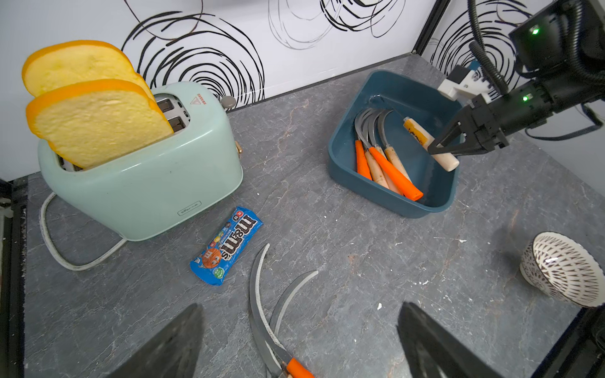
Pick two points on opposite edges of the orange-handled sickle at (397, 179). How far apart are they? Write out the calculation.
Actual size ≈ 12.9 cm
Opposite edges: (371, 154), (418, 199)
Size in the image = √((418 − 371)² + (199 − 154)²) = 65 px
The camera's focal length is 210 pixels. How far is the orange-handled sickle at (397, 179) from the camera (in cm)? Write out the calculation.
Distance = focal length × actual size ÷ size in the image = 210 × 12.9 ÷ 65 = 41.7 cm
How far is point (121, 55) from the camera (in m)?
0.25
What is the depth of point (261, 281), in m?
0.35
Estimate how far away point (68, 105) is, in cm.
19.1
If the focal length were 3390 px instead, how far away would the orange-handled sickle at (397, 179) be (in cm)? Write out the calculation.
Distance = focal length × actual size ÷ size in the image = 3390 × 12.9 ÷ 65 = 672.8 cm
